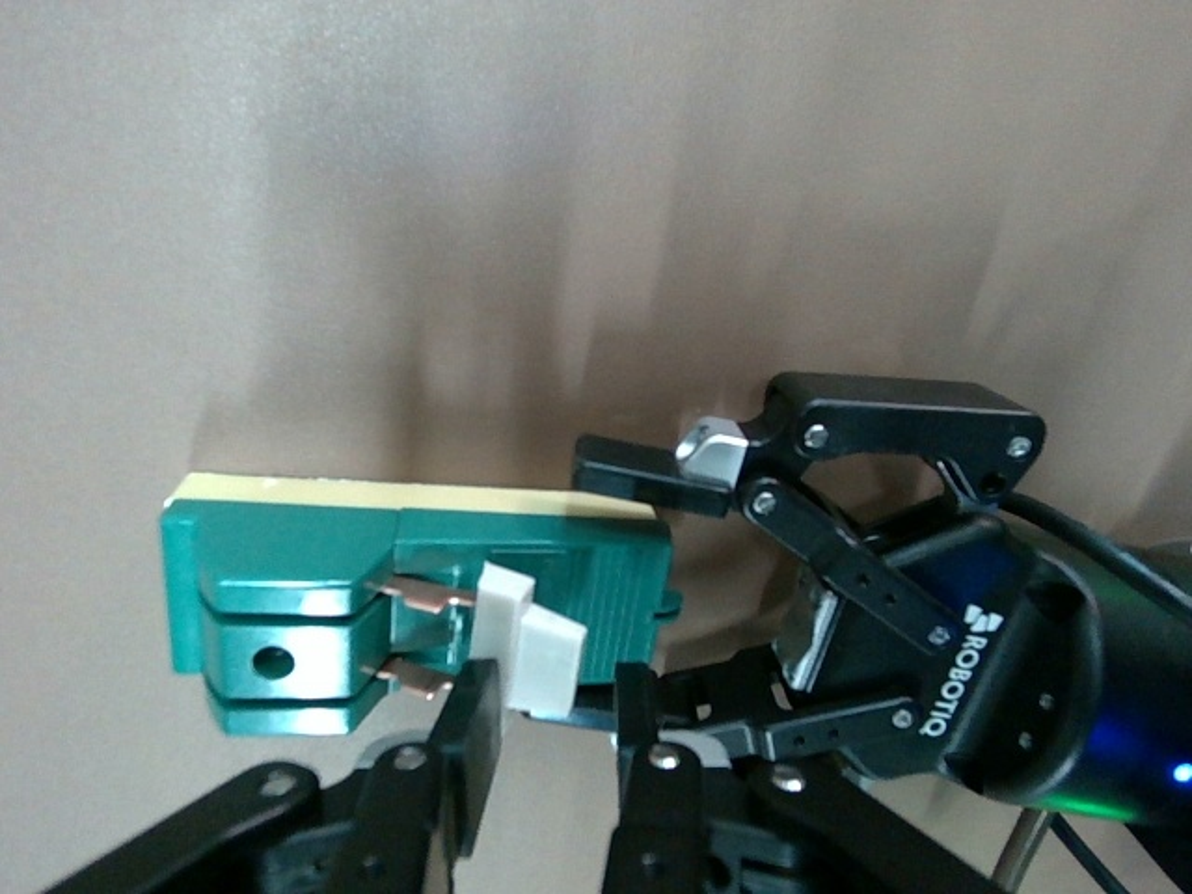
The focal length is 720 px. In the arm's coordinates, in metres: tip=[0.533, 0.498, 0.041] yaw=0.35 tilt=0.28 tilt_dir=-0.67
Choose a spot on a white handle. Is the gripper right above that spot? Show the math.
White handle: pixel (531, 643)
Spot straight below the gripper: (553, 712)
Error right in the image: about -0.005 m
Error up in the image: about 0.022 m
Image right, in the arm's axes = (cos(yaw), sin(yaw)) = (cos(0.35), sin(0.35)) = (0.939, 0.343)
Image up, in the arm's axes = (-sin(yaw), cos(yaw)) = (-0.343, 0.939)
Move = error right * image right + error up * image up = -0.005 * (0.939, 0.343) + 0.022 * (-0.343, 0.939) = (-0.012, 0.019) m
Goal = tip + move = (0.533, 0.498) + (-0.012, 0.019) = (0.521, 0.517) m
Length of the move = sqrt((-0.012)^2 + 0.019^2) = 0.022 m
Lined up (within 0.02 m)? 0.022 >= 0.02, so no
